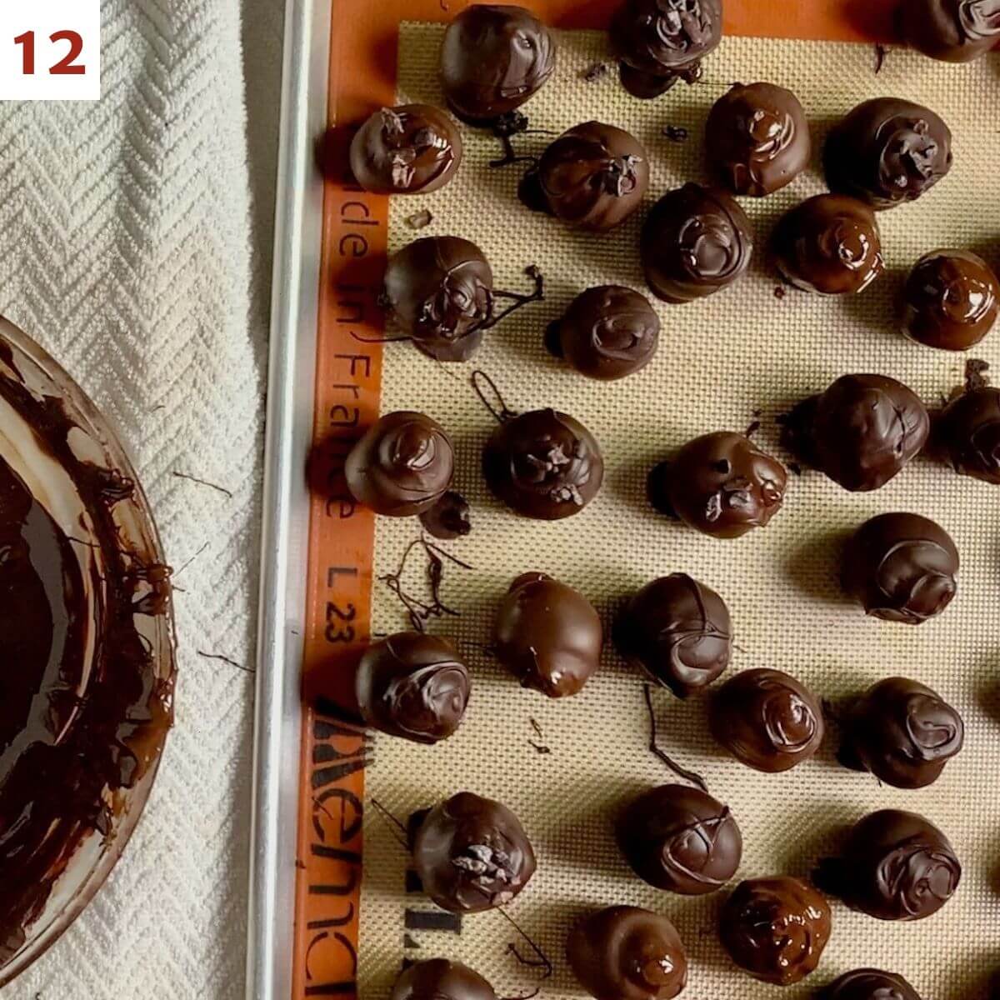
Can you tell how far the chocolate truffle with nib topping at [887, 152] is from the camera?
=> 402 mm
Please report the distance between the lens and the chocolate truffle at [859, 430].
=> 399 mm
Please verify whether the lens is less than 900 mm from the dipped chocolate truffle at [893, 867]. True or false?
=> True
